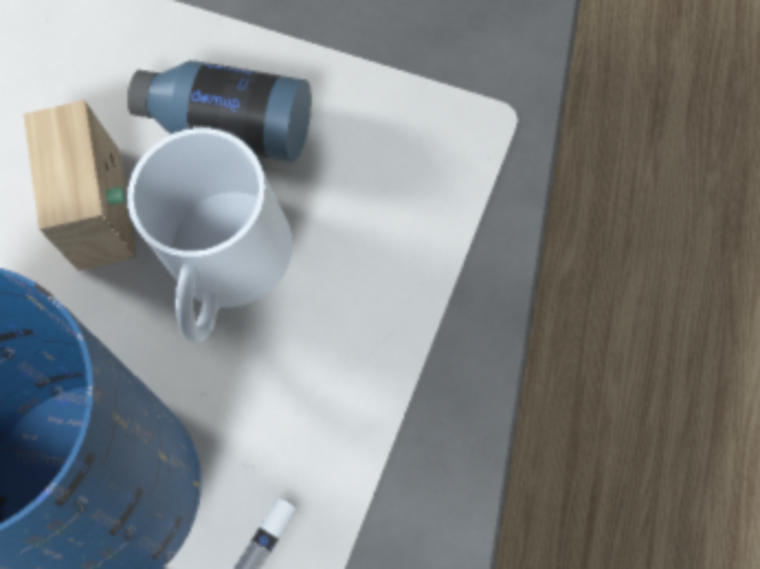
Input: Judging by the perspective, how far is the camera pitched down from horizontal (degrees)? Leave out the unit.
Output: 70
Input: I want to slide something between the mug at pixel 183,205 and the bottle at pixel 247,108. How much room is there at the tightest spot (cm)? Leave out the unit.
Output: 1.7
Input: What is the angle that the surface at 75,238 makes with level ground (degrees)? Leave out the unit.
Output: 90
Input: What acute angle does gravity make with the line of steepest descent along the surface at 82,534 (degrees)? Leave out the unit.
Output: 0
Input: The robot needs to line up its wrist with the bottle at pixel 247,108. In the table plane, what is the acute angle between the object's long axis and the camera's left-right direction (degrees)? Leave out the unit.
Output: 13
